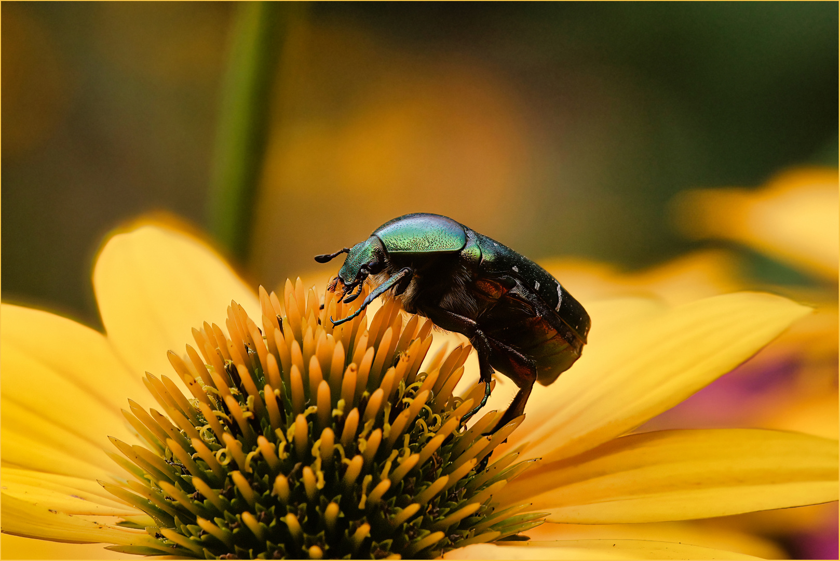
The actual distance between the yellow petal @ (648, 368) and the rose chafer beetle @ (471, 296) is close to 1.3 cm.
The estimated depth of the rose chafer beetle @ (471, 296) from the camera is 6.6 cm.
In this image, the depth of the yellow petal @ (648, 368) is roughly 6.8 cm.
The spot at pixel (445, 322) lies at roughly 6.5 cm from the camera.
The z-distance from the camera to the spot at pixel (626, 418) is 6.5 cm.
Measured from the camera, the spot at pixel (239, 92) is 7.8 cm away.
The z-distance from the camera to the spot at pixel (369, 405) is 6.2 cm.
